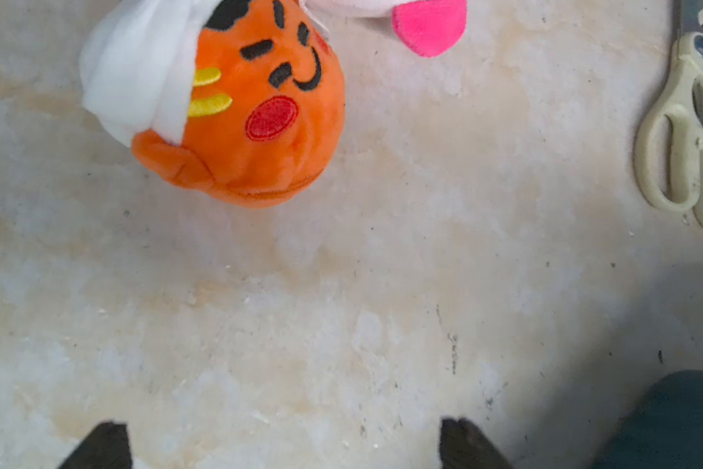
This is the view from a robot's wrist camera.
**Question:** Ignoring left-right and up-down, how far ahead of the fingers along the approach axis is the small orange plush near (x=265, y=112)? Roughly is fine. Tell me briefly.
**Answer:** 9 cm or so.

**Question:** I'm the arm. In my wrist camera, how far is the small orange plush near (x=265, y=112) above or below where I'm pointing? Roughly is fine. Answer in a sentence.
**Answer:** I'd say 3 cm up.

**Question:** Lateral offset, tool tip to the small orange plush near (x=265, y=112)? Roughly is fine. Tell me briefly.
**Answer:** 1 cm to the left, approximately.

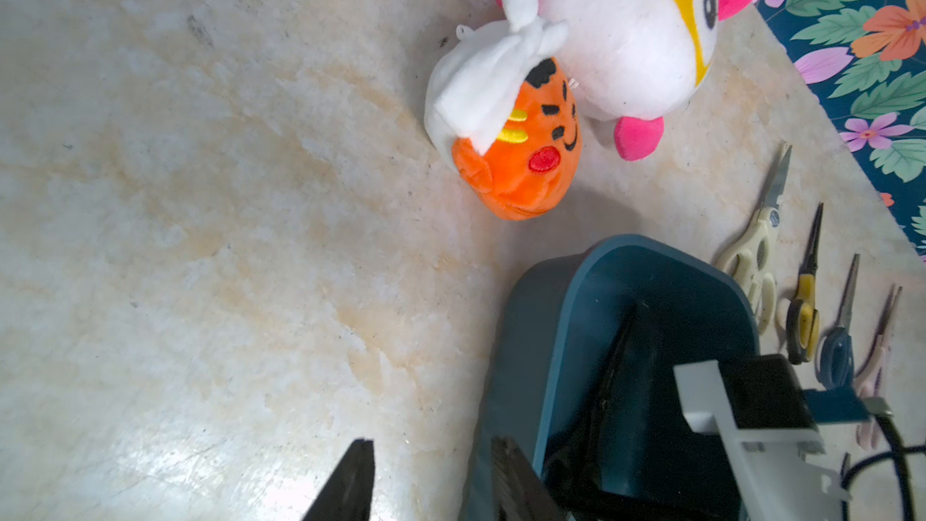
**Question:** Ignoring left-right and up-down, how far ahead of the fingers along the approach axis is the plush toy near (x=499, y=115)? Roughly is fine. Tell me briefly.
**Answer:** 10 cm or so.

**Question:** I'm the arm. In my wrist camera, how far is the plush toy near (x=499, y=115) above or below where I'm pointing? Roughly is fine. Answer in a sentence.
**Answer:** I'd say 7 cm up.

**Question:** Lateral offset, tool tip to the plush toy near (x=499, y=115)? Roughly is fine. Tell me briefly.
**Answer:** 3 cm to the right, approximately.

